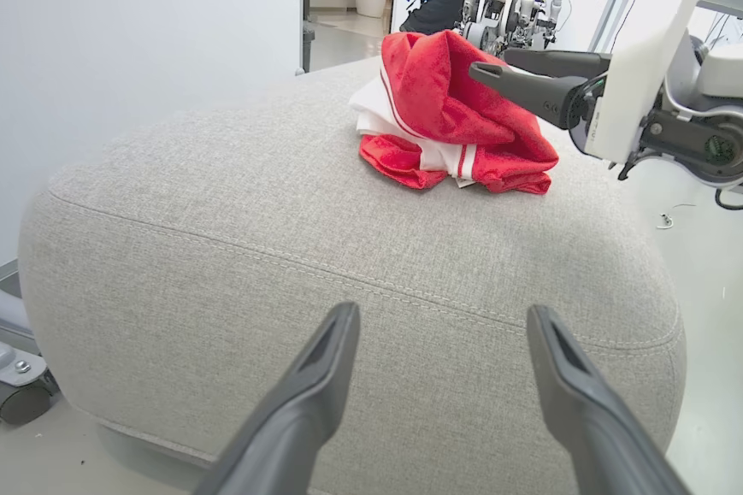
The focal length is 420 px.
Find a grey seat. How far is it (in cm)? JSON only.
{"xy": [268, 239], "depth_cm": 28.5}
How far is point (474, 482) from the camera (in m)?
0.306
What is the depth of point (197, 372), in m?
0.307
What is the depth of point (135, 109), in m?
0.713
